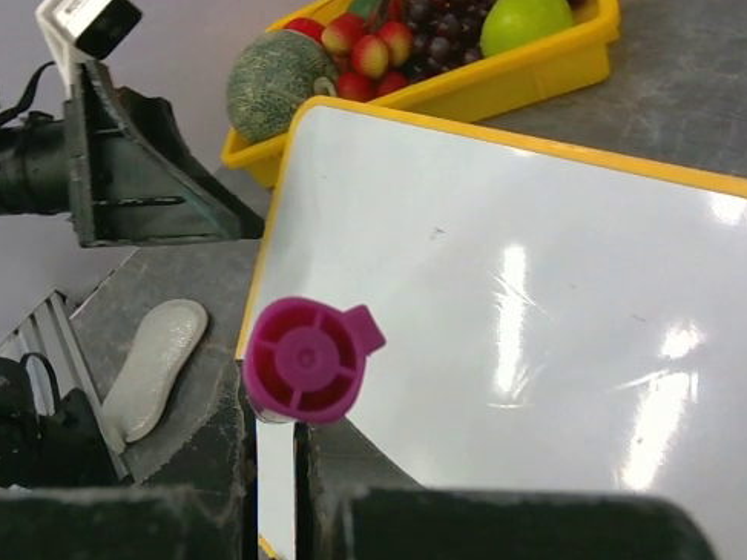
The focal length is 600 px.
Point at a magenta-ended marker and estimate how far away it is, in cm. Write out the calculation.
Pixel: (309, 350)
Endpoints: (305, 421), (320, 302)
Size in pixels = √((320 - 305)² + (421 - 302)²) = 120 px
True size ≈ 1.6 cm
Distance from the camera = focal length × true size / size in pixels = 600 × 1.6 / 120 = 8.0 cm
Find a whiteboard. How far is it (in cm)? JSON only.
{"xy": [577, 313], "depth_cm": 22.5}
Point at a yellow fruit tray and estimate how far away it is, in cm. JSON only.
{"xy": [568, 60], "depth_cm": 46.2}
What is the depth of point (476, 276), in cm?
26.1
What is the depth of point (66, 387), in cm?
66.0
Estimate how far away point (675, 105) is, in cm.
43.3
